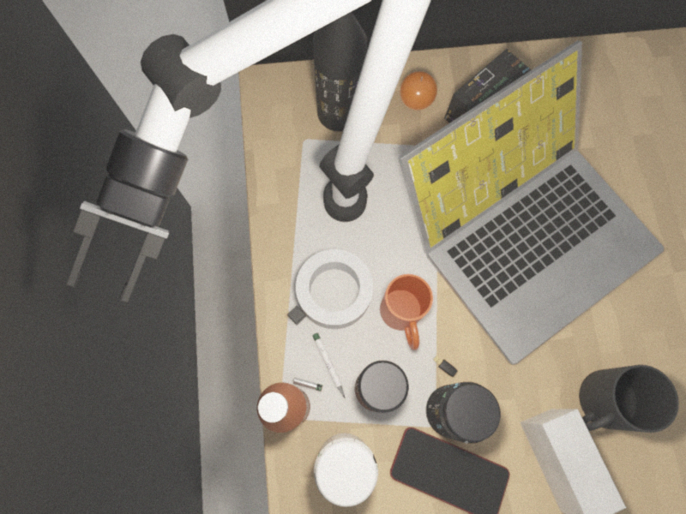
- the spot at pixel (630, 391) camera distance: 801 millimetres
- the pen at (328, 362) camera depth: 799 millimetres
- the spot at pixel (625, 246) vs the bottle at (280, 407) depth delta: 285 millimetres
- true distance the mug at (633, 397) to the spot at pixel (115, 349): 826 millimetres
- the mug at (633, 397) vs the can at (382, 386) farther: The mug
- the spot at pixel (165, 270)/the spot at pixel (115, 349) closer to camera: The spot at pixel (115, 349)
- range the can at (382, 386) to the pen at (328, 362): 137 millimetres
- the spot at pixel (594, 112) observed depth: 932 millimetres
